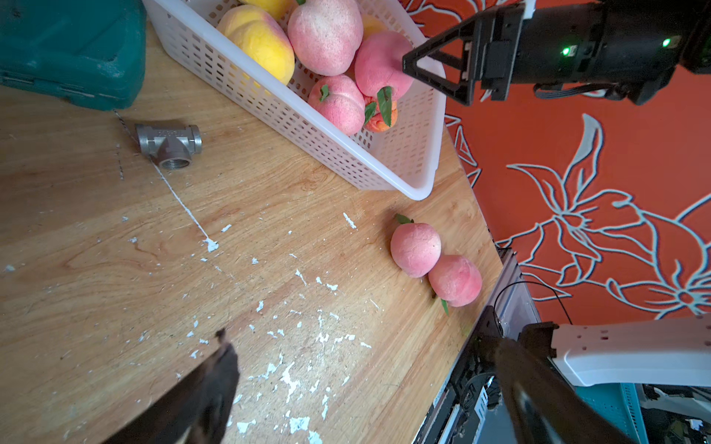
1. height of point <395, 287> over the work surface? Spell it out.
zero inches
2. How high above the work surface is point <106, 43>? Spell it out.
two inches
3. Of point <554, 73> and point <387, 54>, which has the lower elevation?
point <387, 54>
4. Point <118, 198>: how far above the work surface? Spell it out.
zero inches
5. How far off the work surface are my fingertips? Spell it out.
eight inches
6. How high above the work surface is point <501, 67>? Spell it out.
nine inches
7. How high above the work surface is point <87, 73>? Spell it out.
two inches
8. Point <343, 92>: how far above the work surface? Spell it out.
three inches
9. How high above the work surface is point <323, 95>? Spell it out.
three inches
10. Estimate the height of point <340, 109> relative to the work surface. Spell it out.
three inches
